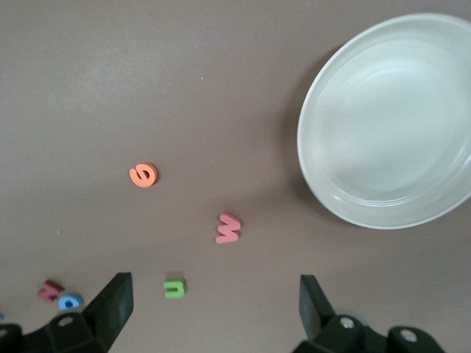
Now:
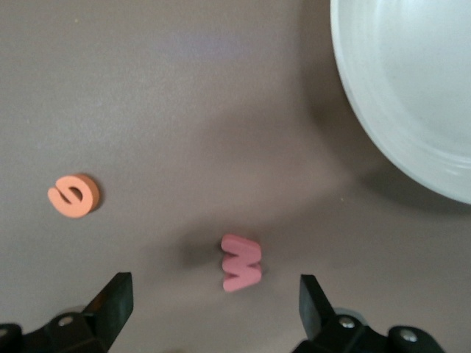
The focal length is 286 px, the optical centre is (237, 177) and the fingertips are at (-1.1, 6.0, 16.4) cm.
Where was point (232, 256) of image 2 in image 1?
[224, 224]
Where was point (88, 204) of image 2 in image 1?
[151, 181]
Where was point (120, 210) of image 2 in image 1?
[168, 186]
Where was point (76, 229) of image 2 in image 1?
[143, 194]
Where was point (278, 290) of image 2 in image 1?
[247, 246]
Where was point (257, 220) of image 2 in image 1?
[241, 207]
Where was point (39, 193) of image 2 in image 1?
[125, 170]
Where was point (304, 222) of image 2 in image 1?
[267, 212]
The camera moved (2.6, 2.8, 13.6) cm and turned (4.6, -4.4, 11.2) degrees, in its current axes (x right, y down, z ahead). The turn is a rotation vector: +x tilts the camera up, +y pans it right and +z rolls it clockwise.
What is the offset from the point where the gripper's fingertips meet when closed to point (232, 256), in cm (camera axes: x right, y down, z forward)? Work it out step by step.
Match in image 1: (224, 224)
Lens distortion: small
With the camera's turn undone = (224, 224) rotated by (-4.6, 4.4, -11.2) degrees = (258, 247)
Parallax in x = 258 - 232 = 26 px
Pixels from centre = 258 - 237 = 21 px
Depth = (focal length * move right - pixels from centre * move ahead) / parallax = (286 * 2.6 - 21 * 13.6) / 26 = (743.6 - 285.6) / 26 = 458 / 26 = 17.6 cm
Right of the camera = (x - centre x) * depth / focal length = (232 - 237) * 17.6 / 286 = -0.3 cm
Down from the camera = (y - centre y) * depth / focal length = (256 - 177) * 17.6 / 286 = 4.9 cm
Offset = (right, down, depth) - fingertips = (-0.3, 4.9, 17.6) - (-1.1, 6.0, 16.4) = (0.8, -1.1, 1.2) cm
Between the fingers? maybe
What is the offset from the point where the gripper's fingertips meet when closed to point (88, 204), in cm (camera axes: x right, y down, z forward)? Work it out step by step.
Match in image 1: (151, 181)
Lens distortion: small
With the camera's turn undone = (151, 181) rotated by (-4.6, 4.4, -11.2) degrees = (178, 218)
Parallax in x = 178 - 88 = 90 px
Pixels from centre = 178 - 237 = -59 px
Depth = (focal length * move right - pixels from centre * move ahead) / parallax = (286 * 2.6 - (-59) * 13.6) / 90 = (743.6 - (-802.4)) / 90 = 1546 / 90 = 17.2 cm
Right of the camera = (x - centre x) * depth / focal length = (88 - 237) * 17.2 / 286 = -9.0 cm
Down from the camera = (y - centre y) * depth / focal length = (204 - 177) * 17.2 / 286 = 1.6 cm
Offset = (right, down, depth) - fingertips = (-9.0, 1.6, 17.2) - (-1.1, 6.0, 16.4) = (-7.9, -4.4, 0.8) cm
Between the fingers? no
